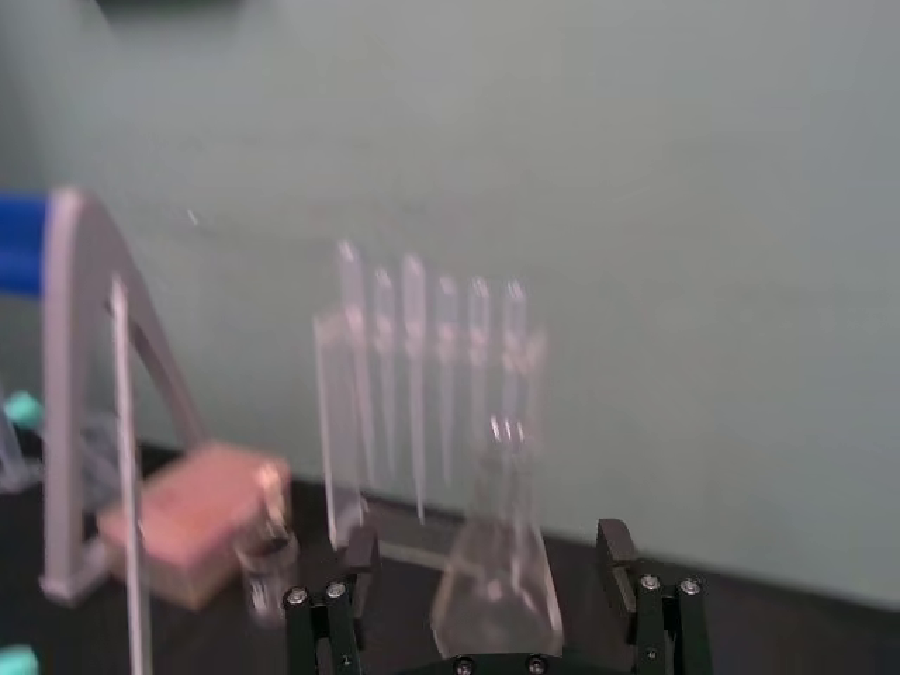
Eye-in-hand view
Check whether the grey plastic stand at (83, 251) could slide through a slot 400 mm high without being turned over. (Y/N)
Y.
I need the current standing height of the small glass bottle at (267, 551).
49 mm.
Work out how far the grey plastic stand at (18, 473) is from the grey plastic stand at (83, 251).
296 mm.
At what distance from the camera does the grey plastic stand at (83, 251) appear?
367 mm.
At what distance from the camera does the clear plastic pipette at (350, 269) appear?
382 mm.
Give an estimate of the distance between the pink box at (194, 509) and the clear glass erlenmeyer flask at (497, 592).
228 mm.
